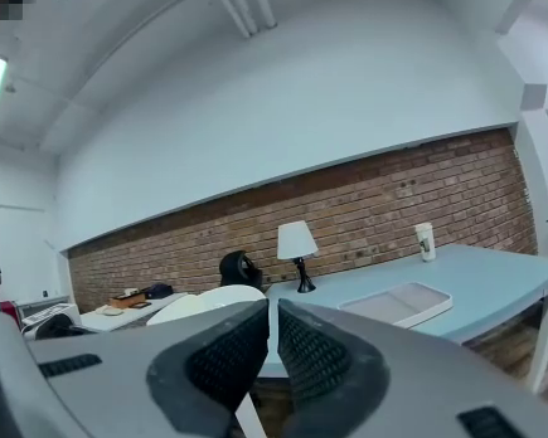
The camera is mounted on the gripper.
### Depth to pixel column 148, row 121, please. Don't use digits.
One hundred fifty-two centimetres

### What's the depth of pixel column 243, row 200 in this frame? Don't use digits.
One hundred thirty-seven centimetres

### If you measured straight from pixel column 410, row 137 to pixel column 348, row 200 with a ruler, what would you get? Don't use digits.
Fifty-six centimetres

### How far away does pixel column 410, row 137 sit from the point where this was shot? Don't use digits.
Ninety-six centimetres

